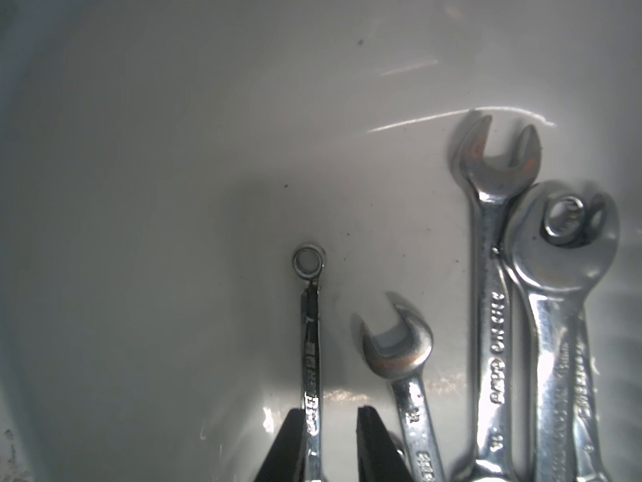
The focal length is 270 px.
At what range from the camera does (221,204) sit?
105 millimetres

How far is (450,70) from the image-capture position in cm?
9.1

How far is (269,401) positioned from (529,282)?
112mm

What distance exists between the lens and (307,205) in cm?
10.3

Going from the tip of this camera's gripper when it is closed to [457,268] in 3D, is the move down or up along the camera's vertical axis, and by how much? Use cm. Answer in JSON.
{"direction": "up", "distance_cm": 4.5}

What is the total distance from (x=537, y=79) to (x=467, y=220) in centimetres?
4.7

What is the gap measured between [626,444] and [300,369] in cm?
13.3

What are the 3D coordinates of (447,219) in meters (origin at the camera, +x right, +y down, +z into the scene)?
(0.047, -0.007, 0.098)

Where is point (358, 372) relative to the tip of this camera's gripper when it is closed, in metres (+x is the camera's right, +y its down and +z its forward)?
(0.011, -0.005, 0.015)

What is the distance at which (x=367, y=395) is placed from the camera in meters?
0.11

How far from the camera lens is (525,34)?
86mm

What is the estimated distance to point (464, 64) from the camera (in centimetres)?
9.0

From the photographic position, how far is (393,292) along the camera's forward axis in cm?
10.3

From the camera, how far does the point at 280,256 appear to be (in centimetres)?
10.6

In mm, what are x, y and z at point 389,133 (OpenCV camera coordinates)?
(24, -35, 96)

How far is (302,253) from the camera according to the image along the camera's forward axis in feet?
0.34

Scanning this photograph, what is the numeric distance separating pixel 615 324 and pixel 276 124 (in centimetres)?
14.3

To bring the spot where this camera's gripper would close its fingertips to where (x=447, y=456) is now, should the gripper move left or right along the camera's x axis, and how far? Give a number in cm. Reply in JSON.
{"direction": "right", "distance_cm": 4.9}

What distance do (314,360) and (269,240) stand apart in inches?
1.93

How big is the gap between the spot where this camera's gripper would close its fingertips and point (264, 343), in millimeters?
36

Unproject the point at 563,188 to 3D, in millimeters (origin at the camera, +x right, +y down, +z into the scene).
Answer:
(84, -17, 91)

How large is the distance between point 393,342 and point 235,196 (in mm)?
82
